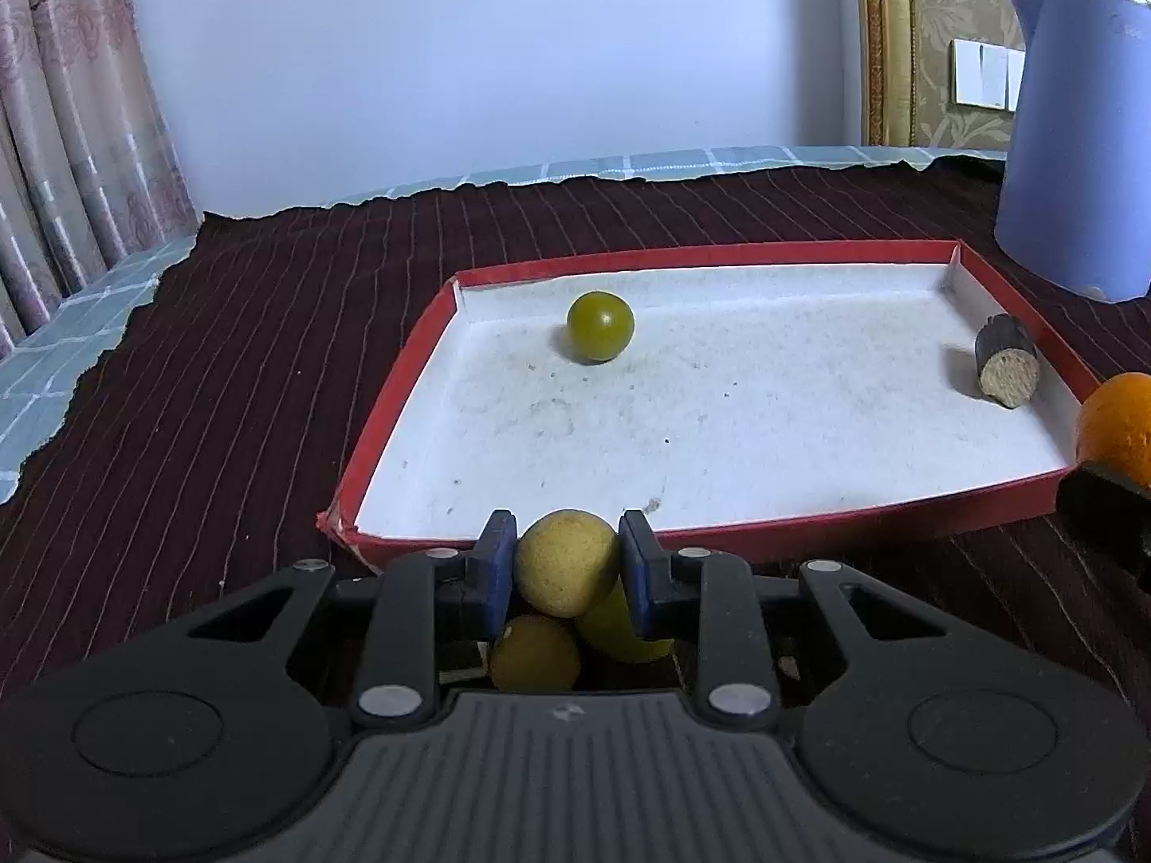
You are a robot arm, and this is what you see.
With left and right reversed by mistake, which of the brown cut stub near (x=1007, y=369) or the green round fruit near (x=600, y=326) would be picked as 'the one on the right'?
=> The green round fruit.
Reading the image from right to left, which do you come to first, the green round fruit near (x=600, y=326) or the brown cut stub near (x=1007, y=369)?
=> The brown cut stub.
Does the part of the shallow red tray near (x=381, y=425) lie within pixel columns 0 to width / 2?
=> Yes.
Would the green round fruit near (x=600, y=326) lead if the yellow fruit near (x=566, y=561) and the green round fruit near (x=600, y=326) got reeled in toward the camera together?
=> No.
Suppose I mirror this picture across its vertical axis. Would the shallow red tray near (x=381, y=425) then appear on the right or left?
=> Right.
